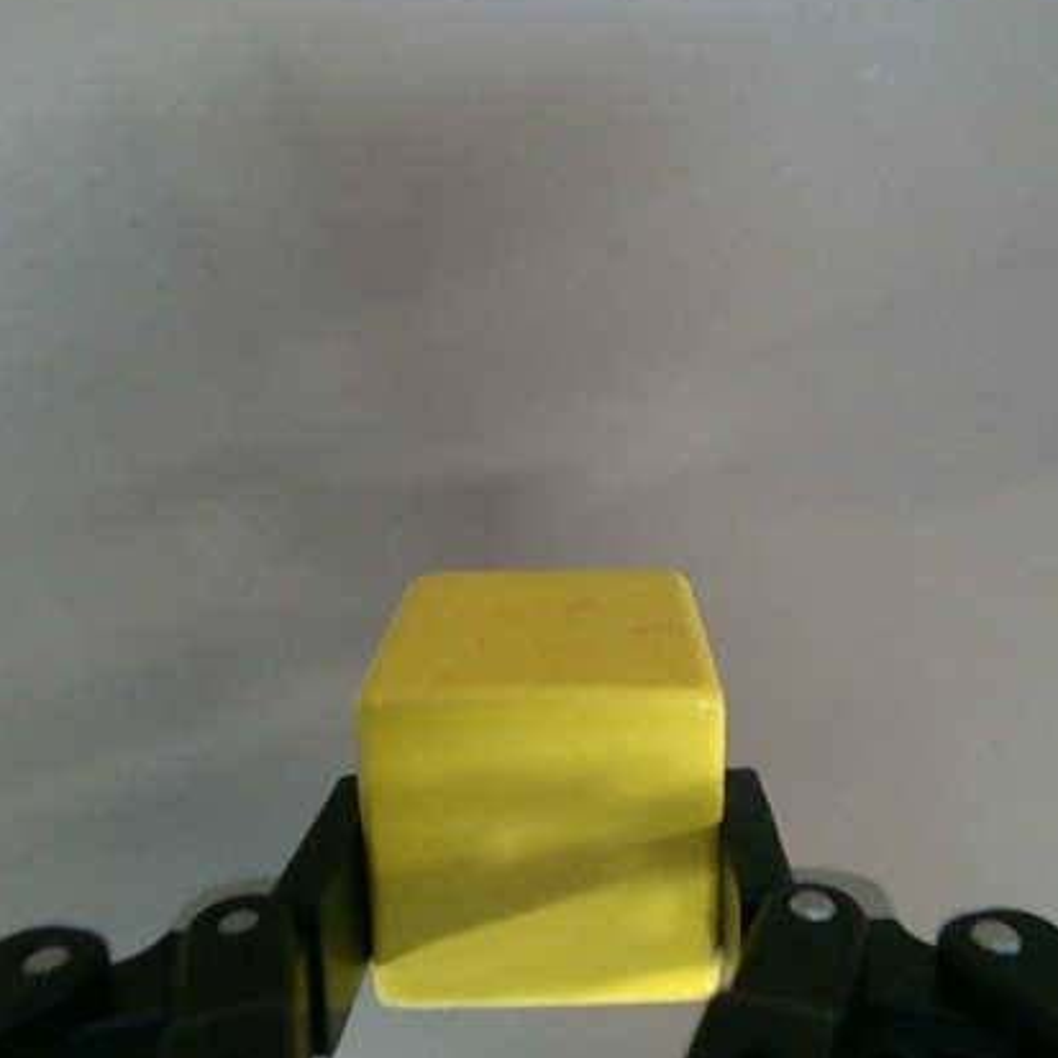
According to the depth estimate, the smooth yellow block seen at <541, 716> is one hundred thirty-two millimetres from the camera.
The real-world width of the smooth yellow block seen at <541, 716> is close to forty-nine millimetres.
